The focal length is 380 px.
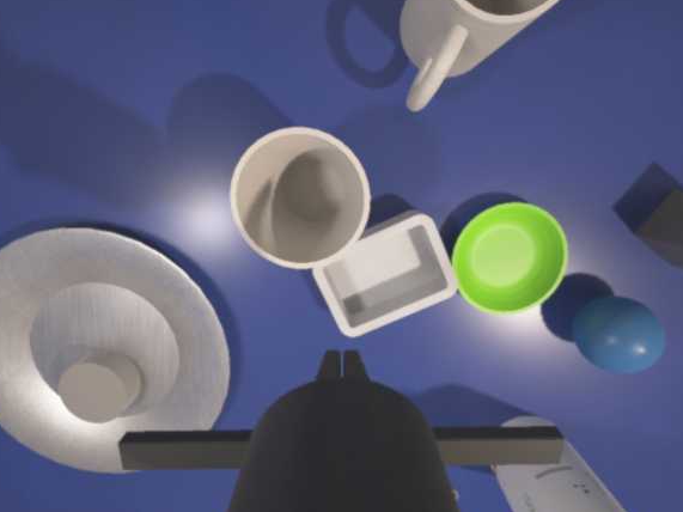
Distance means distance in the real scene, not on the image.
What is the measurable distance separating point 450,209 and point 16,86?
32.7cm

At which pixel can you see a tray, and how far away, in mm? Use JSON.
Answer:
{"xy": [388, 274], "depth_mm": 301}

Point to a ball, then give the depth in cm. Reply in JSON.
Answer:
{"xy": [619, 334], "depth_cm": 26.0}

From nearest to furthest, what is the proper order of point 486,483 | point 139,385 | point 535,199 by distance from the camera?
point 535,199 → point 139,385 → point 486,483

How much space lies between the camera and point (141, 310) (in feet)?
1.013

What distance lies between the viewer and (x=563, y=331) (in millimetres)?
314

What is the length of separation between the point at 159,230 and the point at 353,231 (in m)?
0.171

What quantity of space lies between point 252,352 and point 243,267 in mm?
74

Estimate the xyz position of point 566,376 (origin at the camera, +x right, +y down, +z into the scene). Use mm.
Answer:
(193, 103, 324)

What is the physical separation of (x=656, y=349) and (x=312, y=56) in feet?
1.020

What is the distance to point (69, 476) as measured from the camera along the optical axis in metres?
0.351

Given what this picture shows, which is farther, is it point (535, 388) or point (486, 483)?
point (486, 483)

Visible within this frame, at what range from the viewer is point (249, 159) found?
0.202 metres

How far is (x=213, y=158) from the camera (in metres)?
0.285

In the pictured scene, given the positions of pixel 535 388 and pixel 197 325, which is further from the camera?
pixel 535 388

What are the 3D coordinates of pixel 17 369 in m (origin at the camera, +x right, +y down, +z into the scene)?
(-0.267, 0.093, 0.317)

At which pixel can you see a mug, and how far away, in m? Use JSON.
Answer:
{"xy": [463, 20], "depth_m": 0.178}

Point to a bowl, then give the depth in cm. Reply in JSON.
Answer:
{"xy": [510, 258], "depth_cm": 29.7}

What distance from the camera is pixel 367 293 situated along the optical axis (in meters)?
0.305

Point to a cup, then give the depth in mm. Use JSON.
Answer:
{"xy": [299, 197], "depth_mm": 287}

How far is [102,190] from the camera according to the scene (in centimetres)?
29.2

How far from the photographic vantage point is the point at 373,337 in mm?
317

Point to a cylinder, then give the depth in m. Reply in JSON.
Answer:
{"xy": [99, 386], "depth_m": 0.301}
